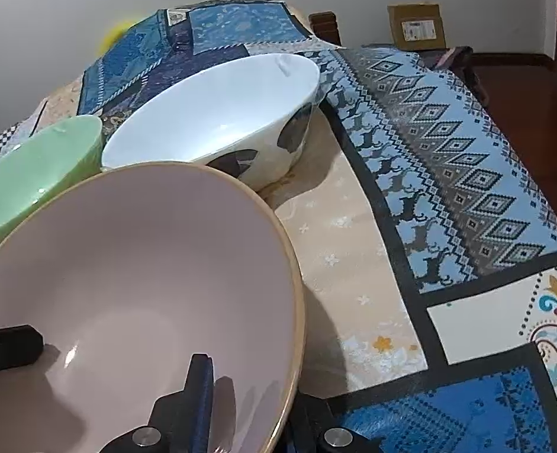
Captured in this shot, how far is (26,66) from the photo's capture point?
127.4 centimetres

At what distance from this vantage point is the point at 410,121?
20.8 centimetres

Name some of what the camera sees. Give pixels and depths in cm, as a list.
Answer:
- worktop [454,195]: 16.9 cm

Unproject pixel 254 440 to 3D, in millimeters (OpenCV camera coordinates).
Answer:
(-5, 54, 81)

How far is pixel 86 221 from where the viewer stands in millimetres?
165

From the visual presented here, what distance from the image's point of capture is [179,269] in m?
0.155

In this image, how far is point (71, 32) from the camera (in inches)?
48.94

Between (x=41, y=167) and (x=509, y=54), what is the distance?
2.196 metres

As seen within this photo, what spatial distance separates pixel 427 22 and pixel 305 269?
1.399 m

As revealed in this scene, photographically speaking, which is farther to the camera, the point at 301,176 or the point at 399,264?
the point at 301,176

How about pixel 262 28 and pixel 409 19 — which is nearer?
pixel 262 28

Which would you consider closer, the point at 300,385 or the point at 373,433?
the point at 373,433

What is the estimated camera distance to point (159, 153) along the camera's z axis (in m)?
0.257

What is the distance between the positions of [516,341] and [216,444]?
0.117 m

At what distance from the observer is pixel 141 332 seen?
0.154 m

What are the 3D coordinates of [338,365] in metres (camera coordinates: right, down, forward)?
(0.023, 0.051, 0.129)

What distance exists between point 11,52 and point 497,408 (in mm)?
1894

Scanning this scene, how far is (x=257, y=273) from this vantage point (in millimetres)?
123
